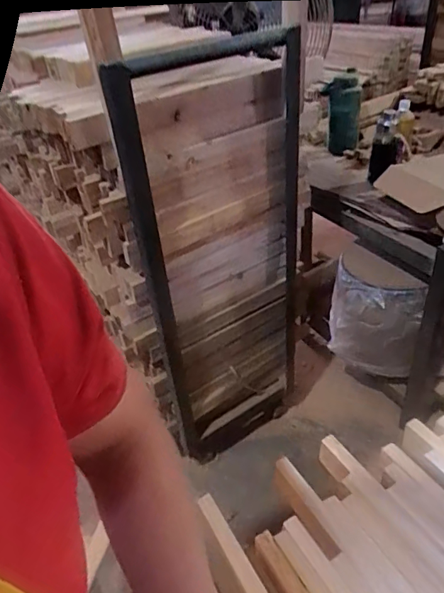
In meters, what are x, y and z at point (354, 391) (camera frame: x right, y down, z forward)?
(0.518, 0.370, 1.781)

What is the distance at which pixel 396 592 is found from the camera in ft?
1.541

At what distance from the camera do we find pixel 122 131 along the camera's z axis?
2.618 feet

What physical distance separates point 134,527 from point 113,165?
0.663 m

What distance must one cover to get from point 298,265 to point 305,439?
615 millimetres

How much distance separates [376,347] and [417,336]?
13.9 cm

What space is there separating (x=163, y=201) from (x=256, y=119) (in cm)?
27.6

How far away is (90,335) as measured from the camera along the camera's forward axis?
0.959 ft

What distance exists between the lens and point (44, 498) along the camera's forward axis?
0.224m

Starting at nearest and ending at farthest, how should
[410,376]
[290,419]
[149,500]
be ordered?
[149,500]
[410,376]
[290,419]

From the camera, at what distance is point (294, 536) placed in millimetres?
523

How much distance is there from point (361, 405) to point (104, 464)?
1486 millimetres

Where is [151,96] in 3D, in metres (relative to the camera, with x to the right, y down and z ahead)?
(-0.134, -0.381, 0.868)

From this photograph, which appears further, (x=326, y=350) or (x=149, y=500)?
(x=326, y=350)

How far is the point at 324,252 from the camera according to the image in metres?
2.158

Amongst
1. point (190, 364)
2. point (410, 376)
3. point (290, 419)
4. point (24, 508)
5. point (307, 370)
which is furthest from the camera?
point (307, 370)

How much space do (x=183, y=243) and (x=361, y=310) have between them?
0.591 m

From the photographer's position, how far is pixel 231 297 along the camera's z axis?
4.066 ft

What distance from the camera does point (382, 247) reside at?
1.376 meters

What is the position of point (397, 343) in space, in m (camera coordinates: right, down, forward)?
(0.511, 0.137, 1.327)

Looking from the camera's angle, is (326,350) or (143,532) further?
(326,350)

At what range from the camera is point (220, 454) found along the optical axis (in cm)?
159.3

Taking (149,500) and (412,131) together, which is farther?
(412,131)
